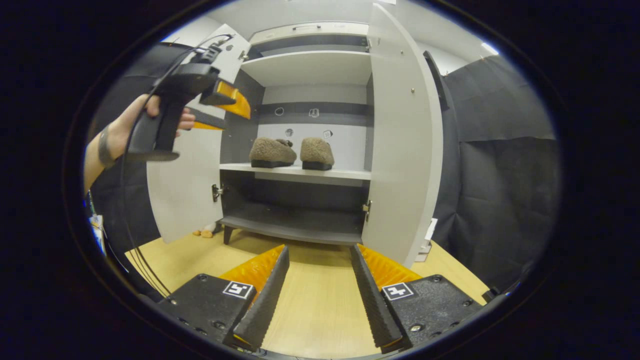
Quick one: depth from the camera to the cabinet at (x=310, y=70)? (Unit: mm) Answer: 467 mm
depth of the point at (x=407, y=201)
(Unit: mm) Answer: 177 mm
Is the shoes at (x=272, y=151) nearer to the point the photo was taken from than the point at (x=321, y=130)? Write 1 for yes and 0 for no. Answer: 1
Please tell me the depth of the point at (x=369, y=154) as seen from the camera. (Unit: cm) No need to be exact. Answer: 53 cm
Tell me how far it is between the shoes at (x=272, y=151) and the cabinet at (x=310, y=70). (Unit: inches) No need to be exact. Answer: 17 in
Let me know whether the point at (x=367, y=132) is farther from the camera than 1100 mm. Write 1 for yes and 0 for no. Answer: 0
